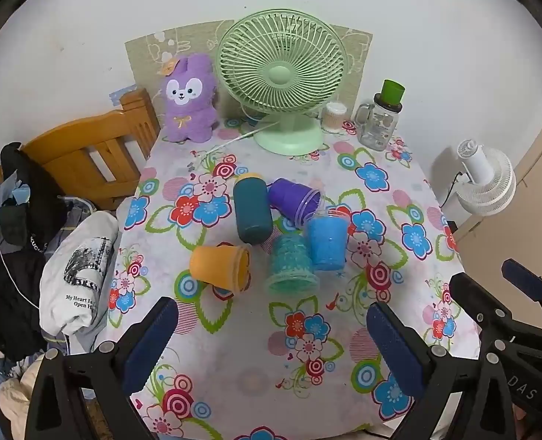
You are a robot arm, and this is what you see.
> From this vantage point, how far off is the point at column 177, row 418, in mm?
221 millimetres
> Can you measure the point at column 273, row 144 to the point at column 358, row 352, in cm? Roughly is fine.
46 centimetres
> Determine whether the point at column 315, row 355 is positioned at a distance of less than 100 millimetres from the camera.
No
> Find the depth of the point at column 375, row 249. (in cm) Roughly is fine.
38 centimetres
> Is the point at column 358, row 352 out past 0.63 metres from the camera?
No
